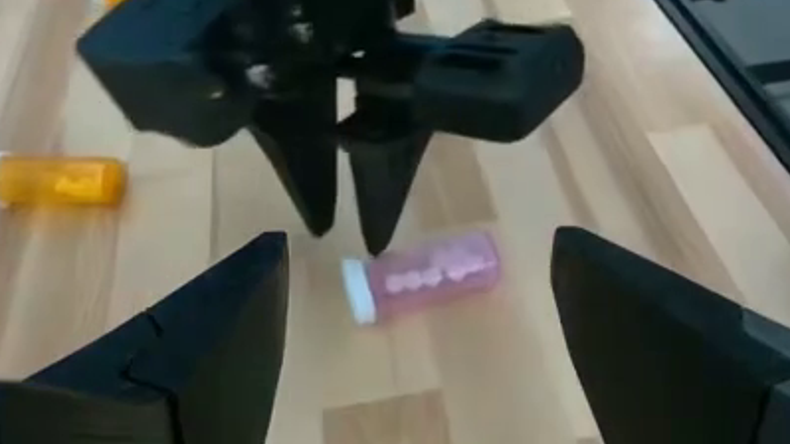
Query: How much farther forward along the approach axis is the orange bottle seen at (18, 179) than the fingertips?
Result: The orange bottle seen at (18, 179) lies ahead of the gripper tips, along the gripper axis, by 18.7 cm.
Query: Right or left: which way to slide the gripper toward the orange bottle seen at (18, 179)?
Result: To reach the orange bottle seen at (18, 179), the hand has to go left.
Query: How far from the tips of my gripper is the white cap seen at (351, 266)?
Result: The separation between the fingertips and the white cap seen at (351, 266) measures 17.5 cm.
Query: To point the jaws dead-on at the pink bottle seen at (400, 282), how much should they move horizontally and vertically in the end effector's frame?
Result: In the tool frame, pointing the fingers straight at the pink bottle seen at (400, 282) calls for a shift of 0.7 cm right and 9.4 cm down.
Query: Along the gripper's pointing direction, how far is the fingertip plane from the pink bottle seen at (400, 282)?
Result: For the fingertips to be even with the pink bottle seen at (400, 282), the arm must advance 14.3 cm.
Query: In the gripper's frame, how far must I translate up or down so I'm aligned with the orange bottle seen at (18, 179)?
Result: The up/down offset of the orange bottle seen at (18, 179) from the tool axis, in the gripper frame, is 6.4 cm down.
